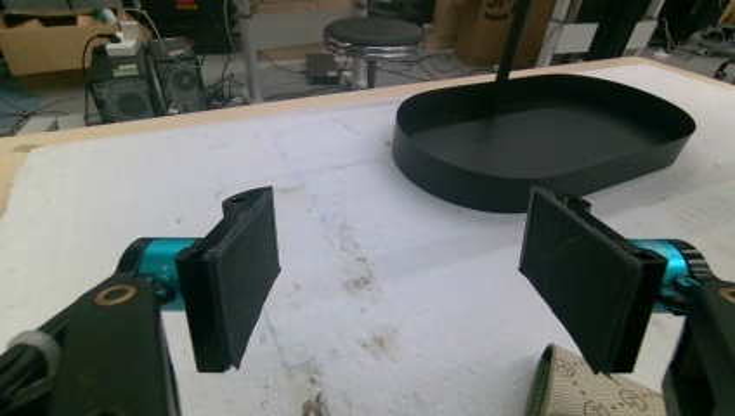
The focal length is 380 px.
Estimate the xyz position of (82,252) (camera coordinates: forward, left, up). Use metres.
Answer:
(0.219, 0.167, -0.026)

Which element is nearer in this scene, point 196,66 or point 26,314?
point 26,314

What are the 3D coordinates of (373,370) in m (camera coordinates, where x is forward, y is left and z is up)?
(0.171, -0.003, -0.074)

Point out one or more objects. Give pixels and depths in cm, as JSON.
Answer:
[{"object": "pouch", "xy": [576, 390], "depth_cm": 14.1}, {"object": "tray", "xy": [536, 137], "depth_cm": 36.3}]

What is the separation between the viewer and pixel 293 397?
0.523ft

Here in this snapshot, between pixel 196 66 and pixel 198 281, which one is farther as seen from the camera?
pixel 196 66

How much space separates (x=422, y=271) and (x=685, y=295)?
0.499 feet

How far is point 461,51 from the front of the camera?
8.677 ft

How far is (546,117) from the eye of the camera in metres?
0.402

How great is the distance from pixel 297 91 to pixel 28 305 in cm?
198.5

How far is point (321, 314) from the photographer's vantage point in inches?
7.60

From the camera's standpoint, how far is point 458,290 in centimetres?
21.0

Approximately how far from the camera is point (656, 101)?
0.381 meters

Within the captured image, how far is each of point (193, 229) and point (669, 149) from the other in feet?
1.232

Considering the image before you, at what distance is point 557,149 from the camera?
13.64 inches

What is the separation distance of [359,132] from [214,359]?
0.296 m

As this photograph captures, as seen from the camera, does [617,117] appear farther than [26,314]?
Yes

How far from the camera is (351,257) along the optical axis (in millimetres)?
226
